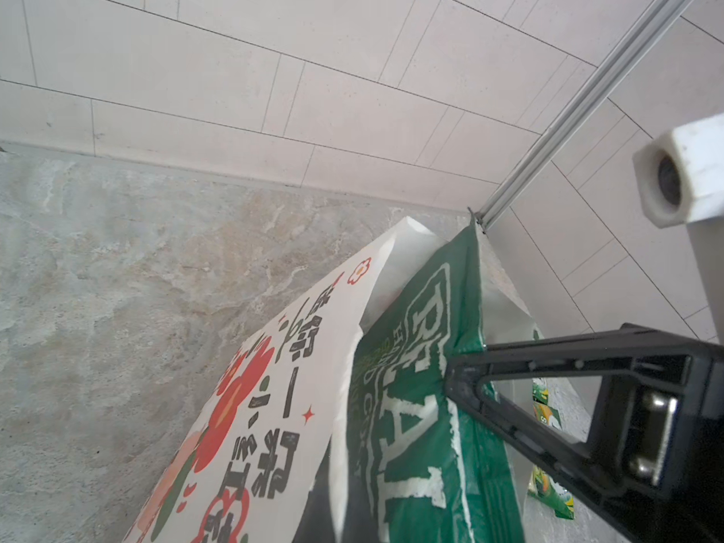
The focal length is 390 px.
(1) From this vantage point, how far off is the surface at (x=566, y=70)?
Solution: 72.0 centimetres.
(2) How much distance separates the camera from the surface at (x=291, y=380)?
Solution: 17.1 centimetres.
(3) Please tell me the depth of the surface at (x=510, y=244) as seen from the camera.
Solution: 90.7 centimetres.
